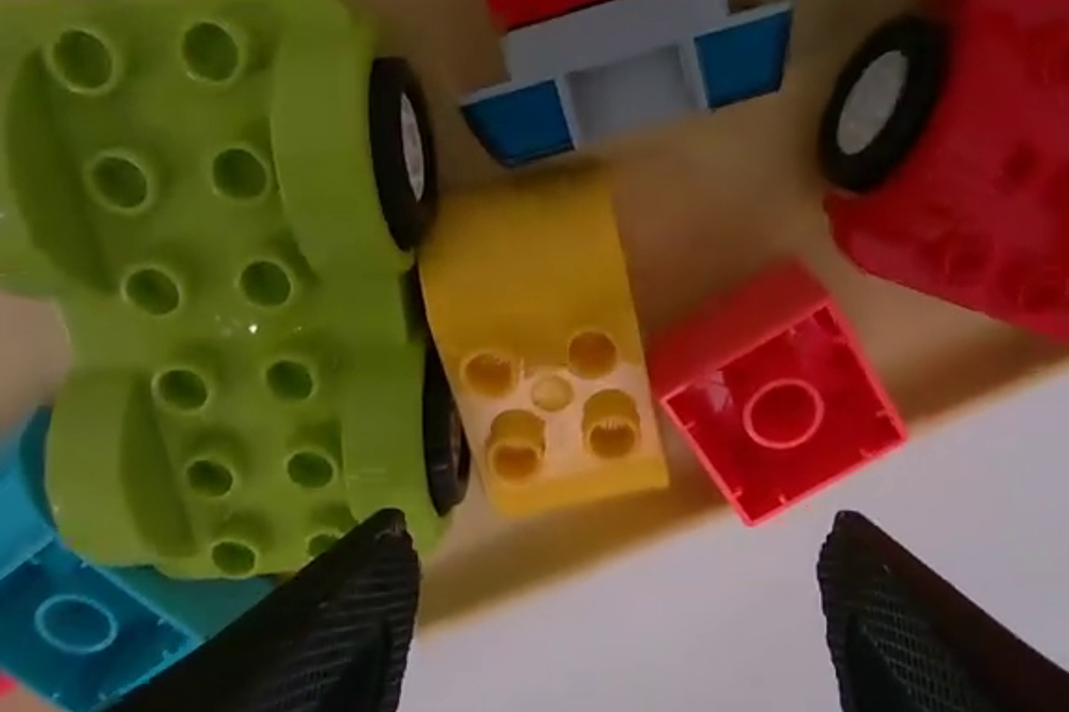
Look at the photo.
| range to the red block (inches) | 5.0 |
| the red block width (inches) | 1.3 |
